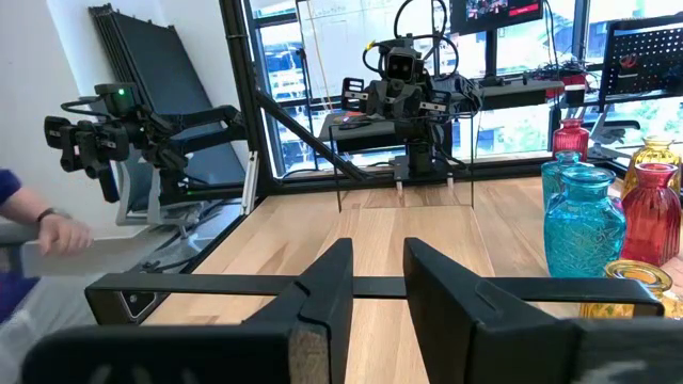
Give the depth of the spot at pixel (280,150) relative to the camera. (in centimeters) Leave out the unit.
83.5
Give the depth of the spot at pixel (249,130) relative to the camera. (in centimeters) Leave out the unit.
76.2
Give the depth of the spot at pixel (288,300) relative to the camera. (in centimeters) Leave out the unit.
6.6
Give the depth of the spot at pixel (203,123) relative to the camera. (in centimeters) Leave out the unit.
81.3
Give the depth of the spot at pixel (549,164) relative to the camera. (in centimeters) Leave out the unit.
53.2
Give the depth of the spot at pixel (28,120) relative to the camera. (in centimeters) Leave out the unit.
193.5
